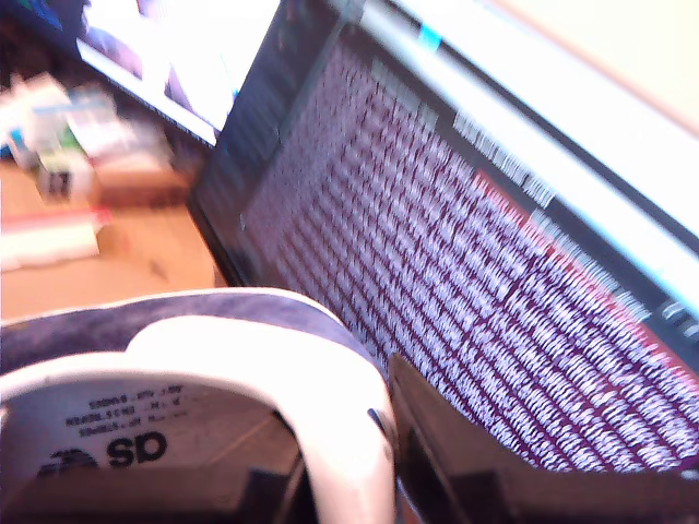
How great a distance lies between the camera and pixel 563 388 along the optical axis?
0.875ft

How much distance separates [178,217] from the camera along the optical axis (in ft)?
2.343

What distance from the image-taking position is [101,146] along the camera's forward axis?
633mm

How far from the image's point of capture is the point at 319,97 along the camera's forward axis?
0.382 metres

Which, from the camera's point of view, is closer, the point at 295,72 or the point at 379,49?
the point at 379,49

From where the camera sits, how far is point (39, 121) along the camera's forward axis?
23.53 inches

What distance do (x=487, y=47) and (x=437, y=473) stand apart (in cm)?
27.0

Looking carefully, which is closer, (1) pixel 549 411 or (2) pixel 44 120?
(1) pixel 549 411

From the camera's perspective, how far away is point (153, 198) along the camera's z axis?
2.222 feet

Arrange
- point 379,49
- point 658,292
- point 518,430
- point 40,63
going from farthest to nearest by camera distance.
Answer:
point 40,63 > point 379,49 > point 518,430 > point 658,292

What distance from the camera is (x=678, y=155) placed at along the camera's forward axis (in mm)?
230

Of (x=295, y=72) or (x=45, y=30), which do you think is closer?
(x=295, y=72)

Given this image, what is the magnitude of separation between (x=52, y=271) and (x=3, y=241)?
52 mm

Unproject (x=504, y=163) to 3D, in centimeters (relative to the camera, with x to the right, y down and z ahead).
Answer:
(8.4, -5.7, 28.5)

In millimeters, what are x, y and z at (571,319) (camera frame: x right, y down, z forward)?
(114, 30, 263)

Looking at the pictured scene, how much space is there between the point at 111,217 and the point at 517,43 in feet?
1.829

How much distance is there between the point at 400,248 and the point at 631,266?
5.41 inches

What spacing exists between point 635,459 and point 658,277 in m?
0.090

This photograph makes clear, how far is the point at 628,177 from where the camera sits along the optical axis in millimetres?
245

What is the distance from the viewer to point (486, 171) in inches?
11.46

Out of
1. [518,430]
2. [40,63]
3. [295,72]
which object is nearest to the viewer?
[518,430]

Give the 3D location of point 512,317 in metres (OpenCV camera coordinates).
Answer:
(0.089, 0.032, 0.284)

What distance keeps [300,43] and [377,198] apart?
5.83 inches
